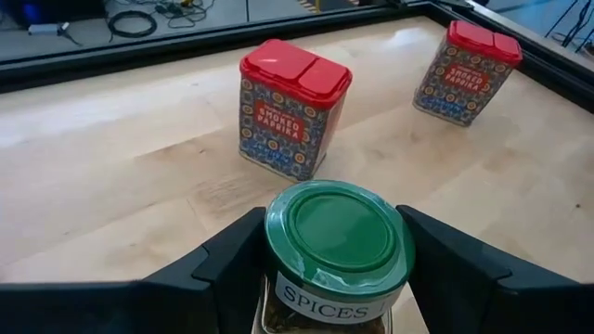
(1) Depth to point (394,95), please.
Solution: I'd estimate 33.3 centimeters.
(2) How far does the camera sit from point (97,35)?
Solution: That's 176.0 centimeters.
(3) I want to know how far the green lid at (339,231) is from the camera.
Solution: I'd say 8.6 centimeters.
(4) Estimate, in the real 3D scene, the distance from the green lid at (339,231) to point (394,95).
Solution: 28.3 centimeters
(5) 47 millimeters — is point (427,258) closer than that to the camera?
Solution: No
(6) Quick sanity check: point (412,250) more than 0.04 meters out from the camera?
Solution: Yes
